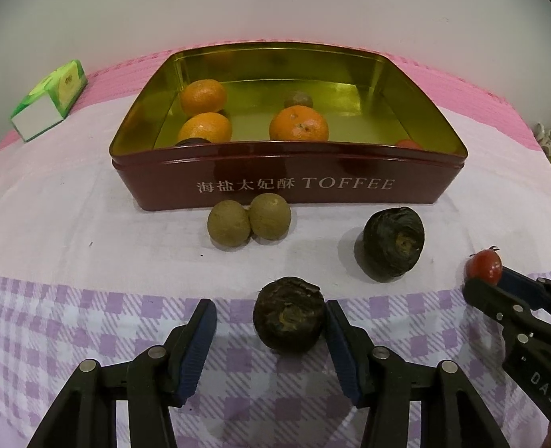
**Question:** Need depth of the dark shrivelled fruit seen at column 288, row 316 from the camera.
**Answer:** About 0.102m

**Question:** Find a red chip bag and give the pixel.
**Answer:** No red chip bag visible

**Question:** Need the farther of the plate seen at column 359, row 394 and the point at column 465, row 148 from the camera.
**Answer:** No plate visible

